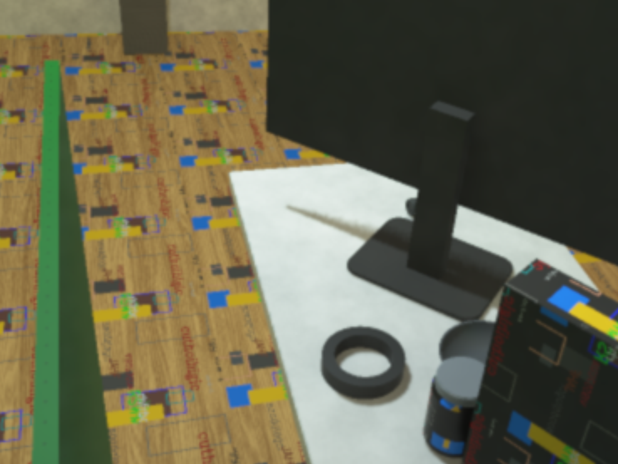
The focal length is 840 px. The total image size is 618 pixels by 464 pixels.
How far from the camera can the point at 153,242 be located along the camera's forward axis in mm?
2823

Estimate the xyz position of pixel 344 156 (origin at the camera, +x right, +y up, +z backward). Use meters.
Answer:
(0.053, 0.112, -1.257)

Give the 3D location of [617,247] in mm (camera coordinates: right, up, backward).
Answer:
(403, -20, -1073)

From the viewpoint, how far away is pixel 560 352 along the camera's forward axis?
740mm

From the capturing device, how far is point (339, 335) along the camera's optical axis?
1.115 meters

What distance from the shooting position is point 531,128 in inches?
41.71

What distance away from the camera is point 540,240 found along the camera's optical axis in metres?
1.348

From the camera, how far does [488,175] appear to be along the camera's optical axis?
1.131 m

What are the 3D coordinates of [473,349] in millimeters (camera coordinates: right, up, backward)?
(222, -159, -1130)

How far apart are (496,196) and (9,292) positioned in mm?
1861

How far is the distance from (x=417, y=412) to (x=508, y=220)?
0.978 feet

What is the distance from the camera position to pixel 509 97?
3.465ft

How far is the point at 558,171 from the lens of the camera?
106.8 centimetres

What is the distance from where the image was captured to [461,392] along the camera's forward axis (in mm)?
932
